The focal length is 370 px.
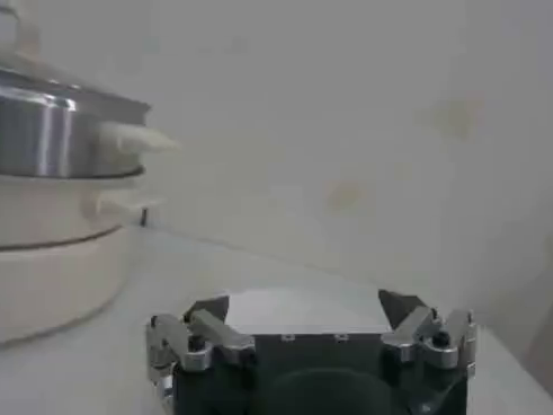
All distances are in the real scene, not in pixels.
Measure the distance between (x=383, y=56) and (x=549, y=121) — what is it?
298 millimetres

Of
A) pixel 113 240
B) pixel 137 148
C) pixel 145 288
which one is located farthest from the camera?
pixel 145 288

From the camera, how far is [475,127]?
610 millimetres

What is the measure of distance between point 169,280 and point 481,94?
0.576 metres

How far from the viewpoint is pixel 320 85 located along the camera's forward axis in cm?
62.9

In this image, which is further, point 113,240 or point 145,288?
point 145,288

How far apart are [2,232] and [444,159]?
0.610m

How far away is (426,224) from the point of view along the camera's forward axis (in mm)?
640

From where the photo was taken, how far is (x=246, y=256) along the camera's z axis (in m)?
0.651

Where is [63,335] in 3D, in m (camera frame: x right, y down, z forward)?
(-0.199, 0.120, 0.346)

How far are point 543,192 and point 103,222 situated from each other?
0.677 meters

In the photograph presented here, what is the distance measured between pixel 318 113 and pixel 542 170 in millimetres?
396

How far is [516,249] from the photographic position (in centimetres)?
62.8

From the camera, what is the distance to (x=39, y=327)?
1.066 ft

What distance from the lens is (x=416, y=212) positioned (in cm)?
63.9

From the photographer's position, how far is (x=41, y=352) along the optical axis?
1.045 ft

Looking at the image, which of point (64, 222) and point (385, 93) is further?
point (385, 93)

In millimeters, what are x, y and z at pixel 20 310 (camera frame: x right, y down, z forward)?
(-212, 85, 308)

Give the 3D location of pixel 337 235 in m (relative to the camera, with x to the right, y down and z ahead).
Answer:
(0.110, 0.050, 0.660)

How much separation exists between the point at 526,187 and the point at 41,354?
0.717 m

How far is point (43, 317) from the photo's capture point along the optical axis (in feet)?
1.065

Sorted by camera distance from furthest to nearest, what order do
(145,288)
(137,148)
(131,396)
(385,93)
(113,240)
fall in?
1. (385,93)
2. (145,288)
3. (113,240)
4. (137,148)
5. (131,396)
